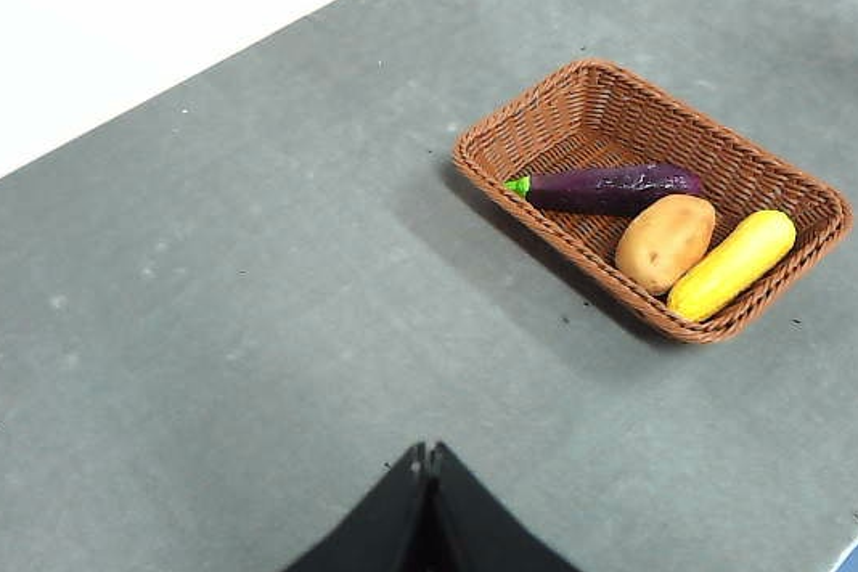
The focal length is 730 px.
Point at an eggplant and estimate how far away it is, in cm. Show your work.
Pixel: (609, 187)
Edge pixels: (602, 168), (605, 215)
Span in the image = sqrt((605 - 602)^2 + (215 - 168)^2) = 47 px
Real span ≈ 4.0 cm
Distance from the camera = focal length * real span / span in the image = 730 * 4.0 / 47 = 62.1 cm
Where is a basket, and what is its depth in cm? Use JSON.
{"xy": [545, 108], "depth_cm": 69.1}
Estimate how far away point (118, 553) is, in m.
0.528
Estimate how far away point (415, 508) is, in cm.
10.5
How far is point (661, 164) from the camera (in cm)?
63.7
